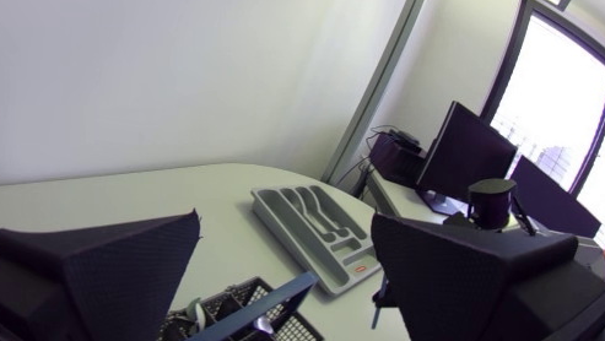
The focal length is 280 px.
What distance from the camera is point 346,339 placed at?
495 mm

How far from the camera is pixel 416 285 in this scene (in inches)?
2.91

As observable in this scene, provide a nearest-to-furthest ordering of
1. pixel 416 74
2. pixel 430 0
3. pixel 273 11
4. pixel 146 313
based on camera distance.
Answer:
pixel 146 313 → pixel 273 11 → pixel 430 0 → pixel 416 74

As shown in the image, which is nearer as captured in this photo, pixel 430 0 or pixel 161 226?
pixel 161 226

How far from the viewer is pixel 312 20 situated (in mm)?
867

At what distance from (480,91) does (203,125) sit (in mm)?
2048

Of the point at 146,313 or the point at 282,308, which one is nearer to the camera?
the point at 146,313

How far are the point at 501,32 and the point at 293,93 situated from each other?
192.3 cm

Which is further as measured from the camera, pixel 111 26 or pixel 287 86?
pixel 287 86

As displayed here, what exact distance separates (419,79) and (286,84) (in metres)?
1.56

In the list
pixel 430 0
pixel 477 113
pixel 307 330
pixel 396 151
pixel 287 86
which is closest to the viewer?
pixel 307 330

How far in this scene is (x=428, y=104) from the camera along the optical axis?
204.0cm

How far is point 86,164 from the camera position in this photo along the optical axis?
540 mm

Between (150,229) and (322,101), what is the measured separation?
3.897 feet

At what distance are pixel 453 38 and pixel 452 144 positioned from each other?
1.21 m

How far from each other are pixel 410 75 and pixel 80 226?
220.1cm

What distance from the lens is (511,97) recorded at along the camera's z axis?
5.884ft

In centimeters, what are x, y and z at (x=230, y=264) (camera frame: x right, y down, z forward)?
(-15.1, 20.3, 55.8)

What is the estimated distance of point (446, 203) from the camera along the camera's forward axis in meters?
1.56

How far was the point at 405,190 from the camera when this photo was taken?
1.48 metres

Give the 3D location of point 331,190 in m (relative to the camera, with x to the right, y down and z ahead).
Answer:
(0.116, 0.080, 1.089)

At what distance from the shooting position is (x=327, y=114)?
129.5 centimetres

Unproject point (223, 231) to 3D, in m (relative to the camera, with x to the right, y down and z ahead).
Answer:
(-0.186, 0.148, 0.638)
